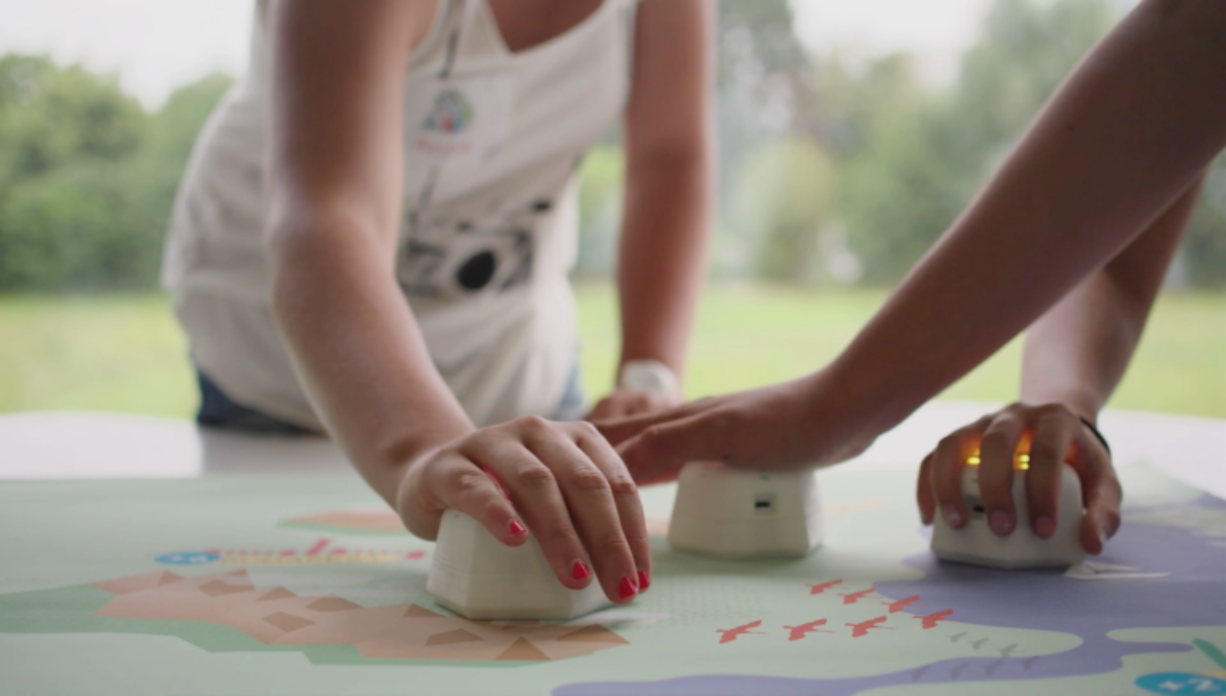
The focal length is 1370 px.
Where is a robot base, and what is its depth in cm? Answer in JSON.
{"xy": [502, 578], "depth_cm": 57.8}
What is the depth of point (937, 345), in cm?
66.6
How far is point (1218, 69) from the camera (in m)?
0.616
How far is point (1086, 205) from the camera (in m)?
0.637
